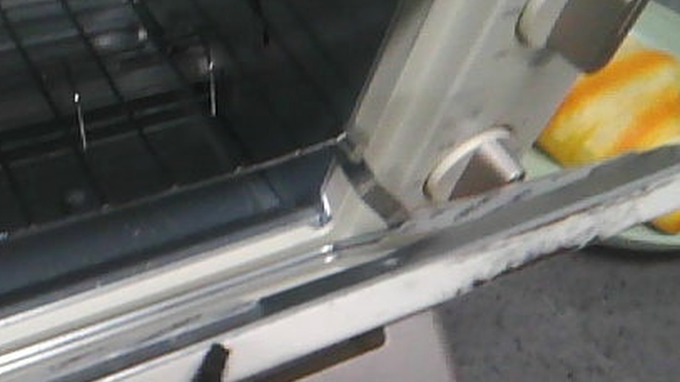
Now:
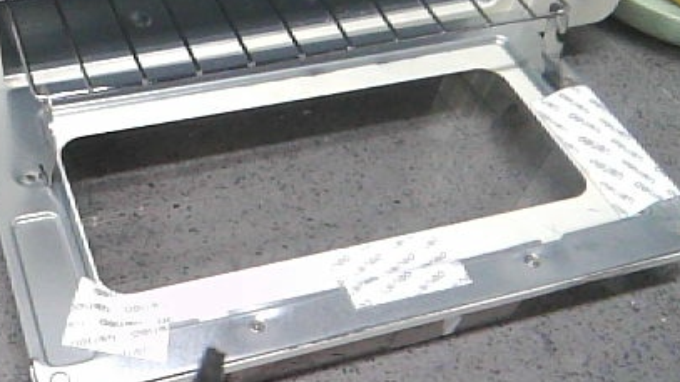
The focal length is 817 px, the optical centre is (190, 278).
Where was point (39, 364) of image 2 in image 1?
out of view
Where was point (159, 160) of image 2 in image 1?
out of view
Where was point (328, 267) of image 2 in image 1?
out of view
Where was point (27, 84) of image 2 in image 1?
out of view
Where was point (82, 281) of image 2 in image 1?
out of view
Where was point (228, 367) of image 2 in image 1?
out of view
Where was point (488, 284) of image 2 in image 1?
out of view
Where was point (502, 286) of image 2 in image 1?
out of view
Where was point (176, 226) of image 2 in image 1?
out of view
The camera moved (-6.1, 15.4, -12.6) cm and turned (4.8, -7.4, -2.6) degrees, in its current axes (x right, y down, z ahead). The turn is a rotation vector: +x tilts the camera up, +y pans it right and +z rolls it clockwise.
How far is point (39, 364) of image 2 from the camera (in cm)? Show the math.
Match in image 1: out of view, so can't triangulate
Estimated depth ≈ 28.6 cm
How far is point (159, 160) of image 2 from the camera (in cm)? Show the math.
Match in image 1: out of view, so can't triangulate
Estimated depth ≈ 40.4 cm
